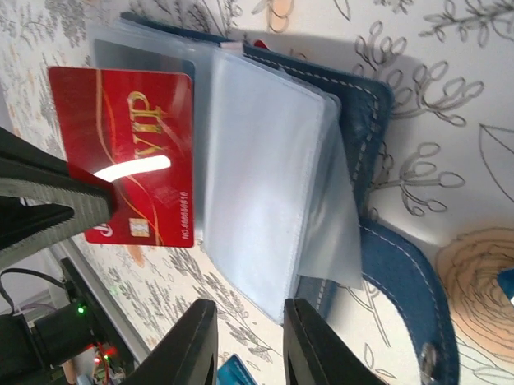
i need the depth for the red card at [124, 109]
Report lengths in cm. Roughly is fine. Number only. 14
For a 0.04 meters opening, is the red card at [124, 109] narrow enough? nope
